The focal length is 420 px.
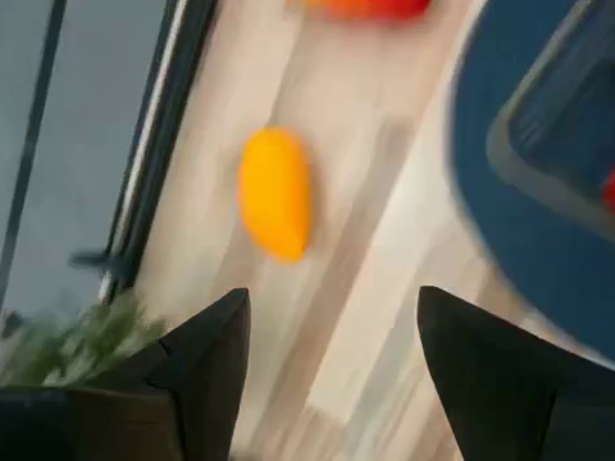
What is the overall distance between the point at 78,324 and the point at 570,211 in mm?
372

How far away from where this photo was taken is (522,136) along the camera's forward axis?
12.44 inches

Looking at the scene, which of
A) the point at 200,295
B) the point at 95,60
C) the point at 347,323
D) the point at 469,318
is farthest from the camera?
the point at 95,60

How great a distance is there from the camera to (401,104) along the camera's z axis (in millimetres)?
347

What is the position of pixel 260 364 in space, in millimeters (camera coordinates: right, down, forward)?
(-47, 133, 407)

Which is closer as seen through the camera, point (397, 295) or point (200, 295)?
point (397, 295)

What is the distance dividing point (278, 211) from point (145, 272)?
20.2 centimetres

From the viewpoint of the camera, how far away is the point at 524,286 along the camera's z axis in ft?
1.051

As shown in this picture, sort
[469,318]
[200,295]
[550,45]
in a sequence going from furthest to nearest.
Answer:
[200,295] > [550,45] > [469,318]

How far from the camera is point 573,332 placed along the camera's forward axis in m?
0.311

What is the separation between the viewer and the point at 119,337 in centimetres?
28.7

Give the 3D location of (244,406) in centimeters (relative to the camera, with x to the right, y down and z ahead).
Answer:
(-6.5, 17.9, 41.7)

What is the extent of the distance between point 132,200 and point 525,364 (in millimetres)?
434

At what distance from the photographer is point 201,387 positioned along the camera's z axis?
0.226ft

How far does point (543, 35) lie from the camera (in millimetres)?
308

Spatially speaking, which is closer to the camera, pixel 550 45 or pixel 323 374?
pixel 550 45

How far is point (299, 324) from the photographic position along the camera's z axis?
39.0cm

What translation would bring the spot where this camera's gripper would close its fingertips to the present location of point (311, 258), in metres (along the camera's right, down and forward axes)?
(-0.003, 0.005, 0.272)

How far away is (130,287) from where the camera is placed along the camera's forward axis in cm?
45.9

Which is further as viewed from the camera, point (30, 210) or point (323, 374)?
point (30, 210)

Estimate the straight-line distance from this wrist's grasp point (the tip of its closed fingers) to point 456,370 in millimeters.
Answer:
35

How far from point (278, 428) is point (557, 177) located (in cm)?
33.0

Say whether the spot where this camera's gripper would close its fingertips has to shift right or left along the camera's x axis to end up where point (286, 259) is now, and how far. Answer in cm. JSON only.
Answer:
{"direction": "left", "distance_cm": 2.5}

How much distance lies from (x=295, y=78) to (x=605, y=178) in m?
0.257

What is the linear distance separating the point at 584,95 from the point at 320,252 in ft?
0.765

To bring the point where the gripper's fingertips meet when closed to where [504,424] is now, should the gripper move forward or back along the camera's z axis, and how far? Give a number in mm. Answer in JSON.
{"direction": "back", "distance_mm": 39}

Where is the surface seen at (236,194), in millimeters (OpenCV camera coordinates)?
(-70, -36, 407)
